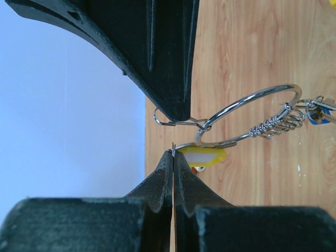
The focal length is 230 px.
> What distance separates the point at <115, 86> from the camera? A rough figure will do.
0.72m.
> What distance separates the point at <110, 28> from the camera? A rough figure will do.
0.12m.
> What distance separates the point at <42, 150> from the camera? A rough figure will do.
0.61m.
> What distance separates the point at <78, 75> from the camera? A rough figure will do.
0.66m.
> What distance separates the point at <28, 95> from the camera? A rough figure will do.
0.59m.
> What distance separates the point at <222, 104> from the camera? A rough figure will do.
0.47m.
